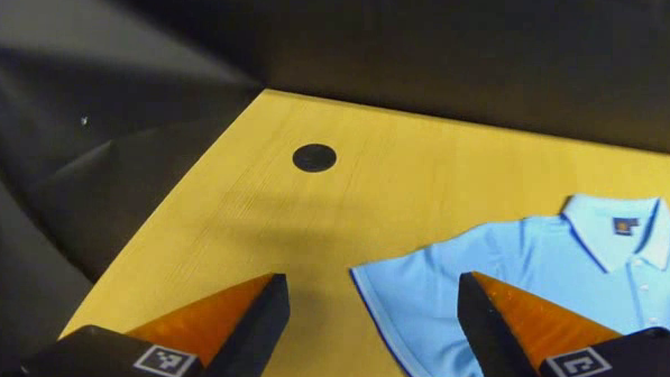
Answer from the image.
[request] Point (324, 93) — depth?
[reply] about 470 mm
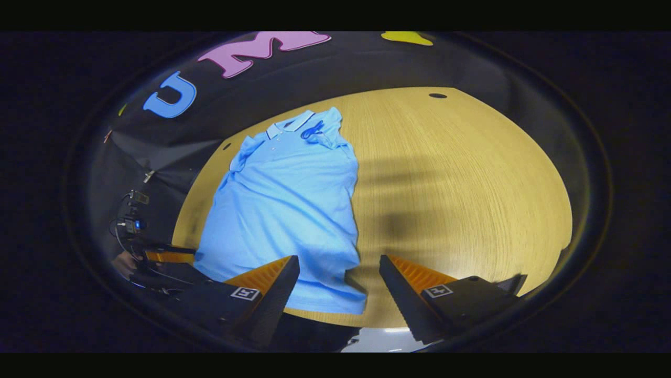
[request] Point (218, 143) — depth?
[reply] about 706 mm
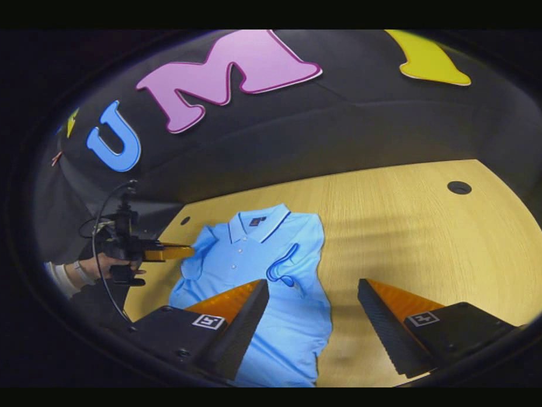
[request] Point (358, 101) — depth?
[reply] about 317 mm
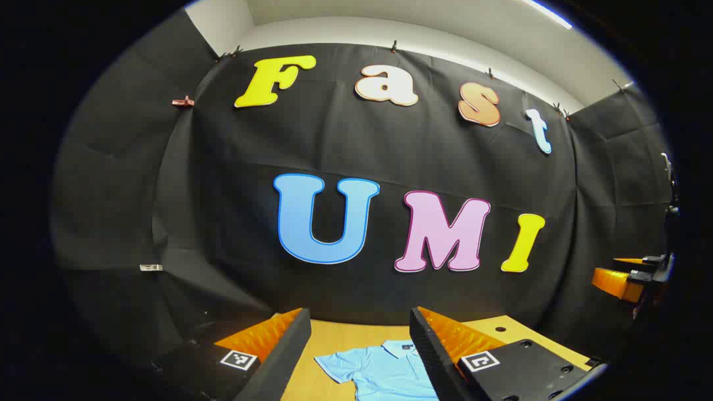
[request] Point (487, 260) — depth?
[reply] about 673 mm
